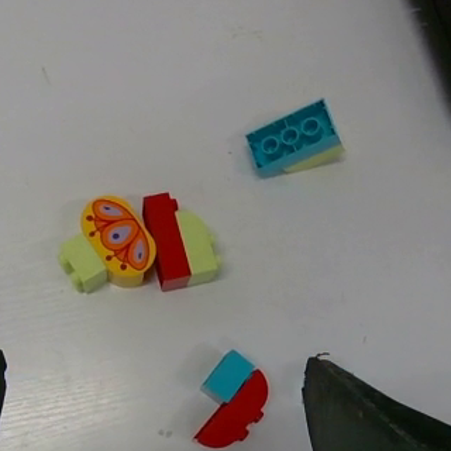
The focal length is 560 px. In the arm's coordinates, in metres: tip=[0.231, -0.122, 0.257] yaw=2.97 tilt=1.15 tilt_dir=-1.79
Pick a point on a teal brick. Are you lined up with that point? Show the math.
Teal brick: at (293, 138)
Going straight down, the gripper lands at: (128, 422)
Gap right in the image ~ 0.119 m
Gap up in the image ~ 0.213 m
Image right, in the arm's axes = (cos(yaw), sin(yaw)) = (cos(2.97), sin(2.97)) = (-0.985, 0.171)
Image up, in the arm's axes = (-sin(yaw), cos(yaw)) = (-0.171, -0.985)
Move = gap right * image right + gap up * image up = 0.119 * (-0.985, 0.171) + 0.213 * (-0.171, -0.985) = (-0.154, -0.189) m
Goal = tip + move = (0.231, -0.122) + (-0.154, -0.189) = (0.077, -0.311) m
Length of the move = sqrt((-0.154)**2 + (-0.189)**2) = 0.244 m
Lined up (within 0.02 m)? 0.244 >= 0.02, so no
